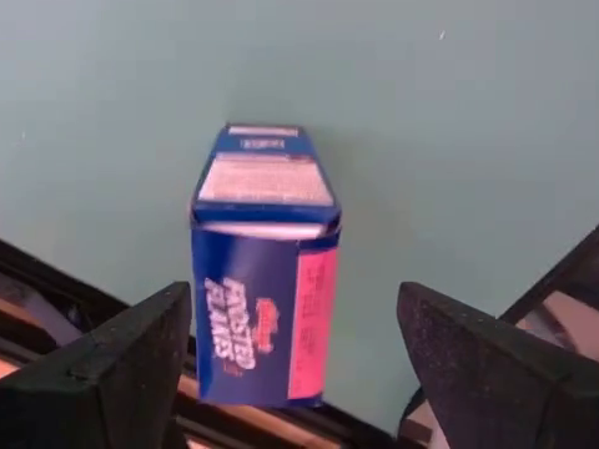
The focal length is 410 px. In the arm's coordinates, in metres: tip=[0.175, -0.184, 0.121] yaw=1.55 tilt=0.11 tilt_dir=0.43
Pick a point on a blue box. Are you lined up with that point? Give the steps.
Blue box: at (263, 268)
Spot straight below the gripper: (296, 298)
Gap right in the image ≈ -0.009 m
Gap up in the image ≈ 0.010 m
Image right, in the arm's axes = (cos(yaw), sin(yaw)) = (cos(1.55), sin(1.55)) = (0.021, 1.000)
Image up, in the arm's axes = (-sin(yaw), cos(yaw)) = (-1.000, 0.021)
Move = gap right * image right + gap up * image up = -0.009 * (0.021, 1.000) + 0.010 * (-1.000, 0.021) = (-0.010, -0.009) m
Goal = tip + move = (0.175, -0.184) + (-0.010, -0.009) = (0.165, -0.193) m
Length of the move = sqrt((-0.010)^2 + (-0.009)^2) = 0.013 m
Lined up (within 0.02 m)? 0.013 < 0.02, so yes
